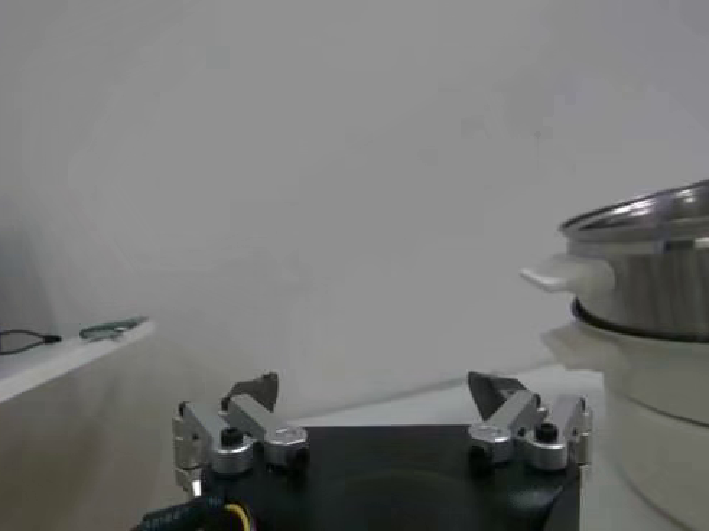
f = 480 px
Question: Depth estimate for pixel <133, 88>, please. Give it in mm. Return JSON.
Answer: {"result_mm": 731}

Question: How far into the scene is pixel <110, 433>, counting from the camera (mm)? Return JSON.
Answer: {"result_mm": 787}

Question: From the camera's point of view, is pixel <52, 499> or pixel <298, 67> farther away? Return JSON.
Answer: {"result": "pixel <52, 499>"}

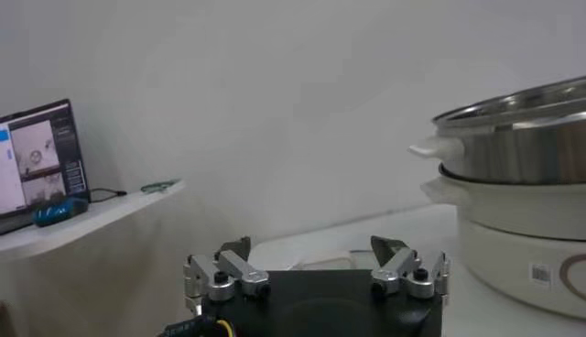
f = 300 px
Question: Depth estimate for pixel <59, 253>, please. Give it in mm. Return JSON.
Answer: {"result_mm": 879}

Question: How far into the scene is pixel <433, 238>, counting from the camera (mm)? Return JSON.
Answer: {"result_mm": 549}

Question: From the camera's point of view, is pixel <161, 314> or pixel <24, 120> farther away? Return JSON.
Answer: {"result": "pixel <161, 314>"}

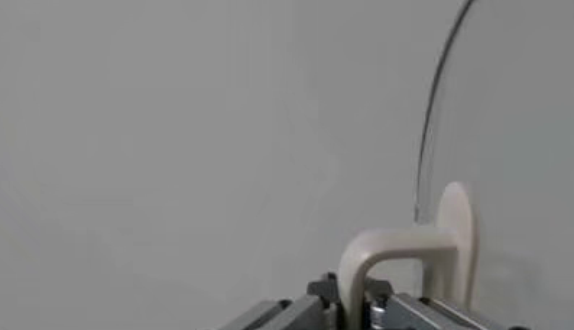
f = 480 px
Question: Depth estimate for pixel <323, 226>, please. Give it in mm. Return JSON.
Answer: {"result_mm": 635}

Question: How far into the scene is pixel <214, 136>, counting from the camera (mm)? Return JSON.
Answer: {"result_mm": 637}

